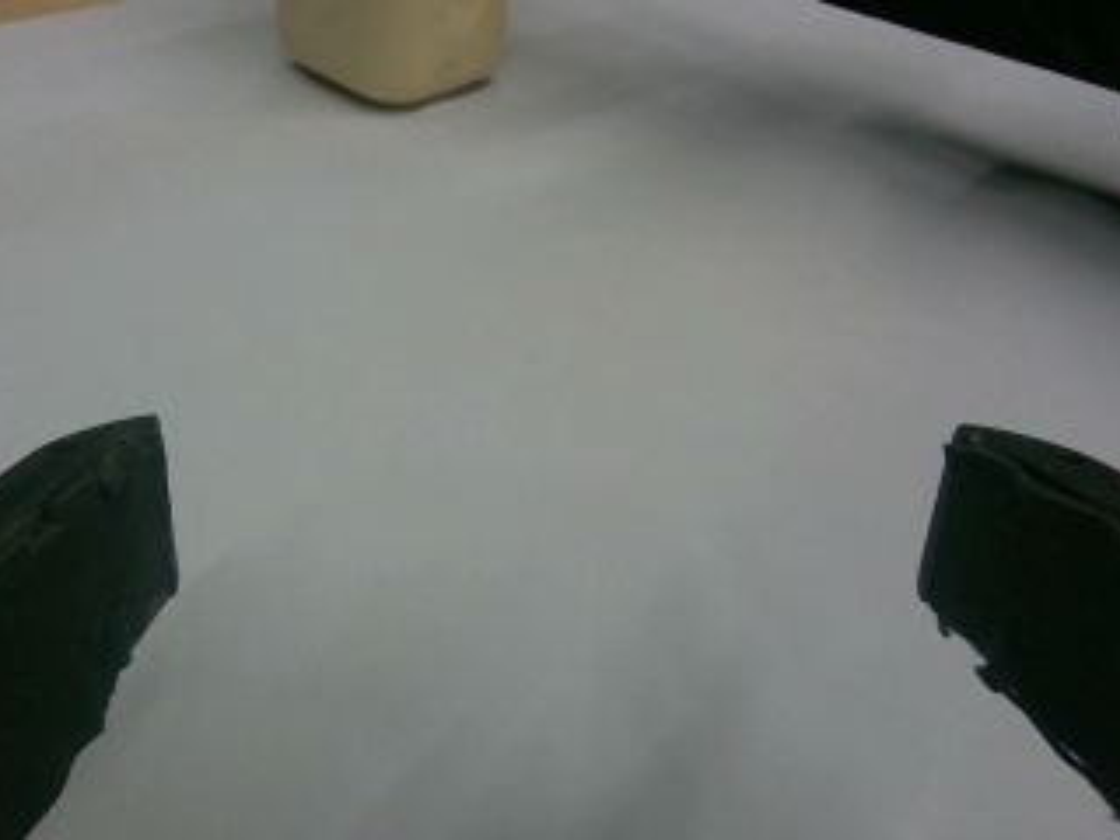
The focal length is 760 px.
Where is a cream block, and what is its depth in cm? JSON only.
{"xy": [400, 50], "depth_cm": 30.8}
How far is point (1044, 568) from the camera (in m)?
0.070
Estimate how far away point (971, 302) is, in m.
0.270
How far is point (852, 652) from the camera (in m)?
0.165
